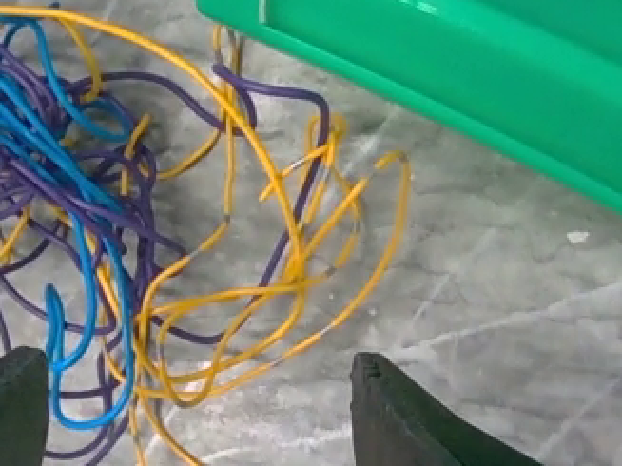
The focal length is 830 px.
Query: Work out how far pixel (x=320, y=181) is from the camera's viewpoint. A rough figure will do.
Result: 20 cm
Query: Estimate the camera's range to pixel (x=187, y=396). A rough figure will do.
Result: 21 cm
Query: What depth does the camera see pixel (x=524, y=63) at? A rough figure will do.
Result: 14 cm
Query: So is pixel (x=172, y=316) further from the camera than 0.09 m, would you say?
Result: yes
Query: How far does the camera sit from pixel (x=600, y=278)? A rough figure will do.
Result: 19 cm
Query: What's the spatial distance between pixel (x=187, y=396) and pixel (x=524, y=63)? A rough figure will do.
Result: 12 cm
